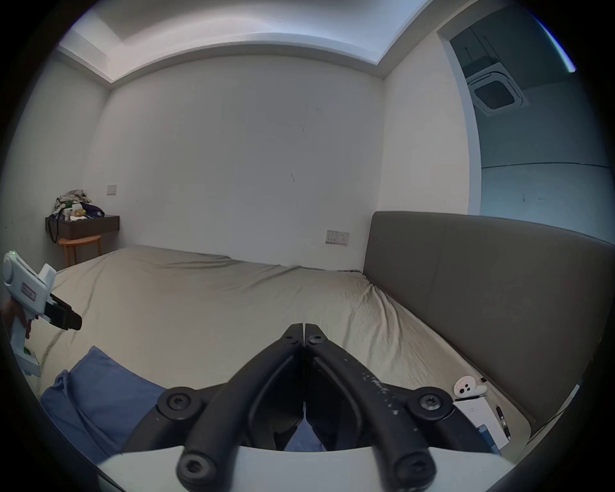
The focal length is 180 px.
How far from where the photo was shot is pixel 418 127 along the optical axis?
0.835m

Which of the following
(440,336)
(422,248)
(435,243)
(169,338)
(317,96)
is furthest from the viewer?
(317,96)

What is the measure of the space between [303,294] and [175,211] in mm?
1182

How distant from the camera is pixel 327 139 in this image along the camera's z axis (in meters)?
1.223

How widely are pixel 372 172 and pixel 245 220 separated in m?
1.041

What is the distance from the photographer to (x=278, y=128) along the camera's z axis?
1167mm

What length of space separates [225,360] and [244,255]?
0.981 metres

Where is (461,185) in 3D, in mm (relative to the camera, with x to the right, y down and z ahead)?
(672, -268, 576)

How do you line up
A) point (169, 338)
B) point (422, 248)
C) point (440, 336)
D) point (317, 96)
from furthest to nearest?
1. point (317, 96)
2. point (422, 248)
3. point (440, 336)
4. point (169, 338)

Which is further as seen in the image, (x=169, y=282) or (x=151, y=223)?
(x=151, y=223)

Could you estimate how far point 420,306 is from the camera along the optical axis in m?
0.705

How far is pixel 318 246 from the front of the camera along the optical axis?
53.54 inches

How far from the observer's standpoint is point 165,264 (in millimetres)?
913

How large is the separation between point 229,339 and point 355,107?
1725mm

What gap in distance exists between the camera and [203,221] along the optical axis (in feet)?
4.006

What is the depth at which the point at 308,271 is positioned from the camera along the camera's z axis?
4.201 ft

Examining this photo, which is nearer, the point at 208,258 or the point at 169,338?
the point at 169,338

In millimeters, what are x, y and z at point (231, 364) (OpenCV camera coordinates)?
(-198, 304, 379)

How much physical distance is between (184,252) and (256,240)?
0.597 metres

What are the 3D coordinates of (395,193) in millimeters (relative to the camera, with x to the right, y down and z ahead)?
(600, -361, 1114)

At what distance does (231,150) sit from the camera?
1.154 meters

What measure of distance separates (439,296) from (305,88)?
1671mm

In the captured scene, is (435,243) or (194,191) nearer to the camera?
(435,243)
